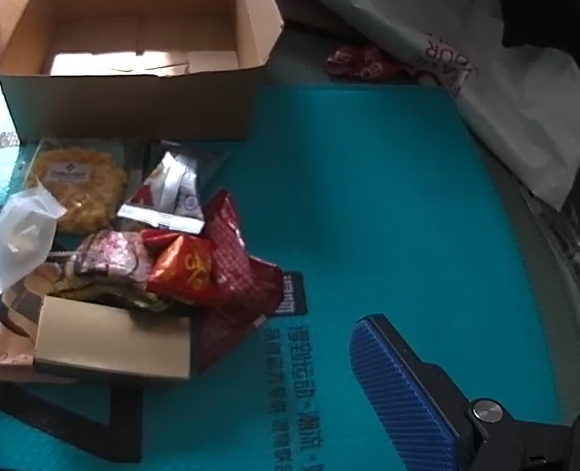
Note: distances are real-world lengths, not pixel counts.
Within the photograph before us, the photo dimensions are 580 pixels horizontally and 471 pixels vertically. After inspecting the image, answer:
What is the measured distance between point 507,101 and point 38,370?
542mm

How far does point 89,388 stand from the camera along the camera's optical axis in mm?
270

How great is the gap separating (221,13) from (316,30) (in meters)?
0.13

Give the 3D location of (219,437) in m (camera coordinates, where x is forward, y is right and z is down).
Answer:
(0.275, -0.041, 0.138)

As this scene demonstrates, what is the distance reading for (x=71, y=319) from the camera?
0.796 feet

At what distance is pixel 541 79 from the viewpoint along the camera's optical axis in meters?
0.43

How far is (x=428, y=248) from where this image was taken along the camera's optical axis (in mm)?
394

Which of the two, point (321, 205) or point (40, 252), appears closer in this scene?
point (40, 252)

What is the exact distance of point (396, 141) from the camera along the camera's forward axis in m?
0.45

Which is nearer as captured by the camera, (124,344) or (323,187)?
(124,344)

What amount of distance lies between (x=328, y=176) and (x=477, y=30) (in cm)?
29.2

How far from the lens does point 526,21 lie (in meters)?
0.40

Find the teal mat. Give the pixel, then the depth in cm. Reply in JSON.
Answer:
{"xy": [358, 215], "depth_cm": 39.6}

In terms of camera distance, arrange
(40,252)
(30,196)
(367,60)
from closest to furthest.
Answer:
(40,252) < (30,196) < (367,60)

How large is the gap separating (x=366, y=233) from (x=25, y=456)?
325 millimetres

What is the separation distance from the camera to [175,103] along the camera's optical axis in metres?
0.35

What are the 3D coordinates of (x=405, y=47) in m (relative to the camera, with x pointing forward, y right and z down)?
(0.477, 0.148, -0.214)

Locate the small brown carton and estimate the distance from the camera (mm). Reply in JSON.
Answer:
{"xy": [107, 335], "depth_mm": 250}

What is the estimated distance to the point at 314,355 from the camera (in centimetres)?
32.3
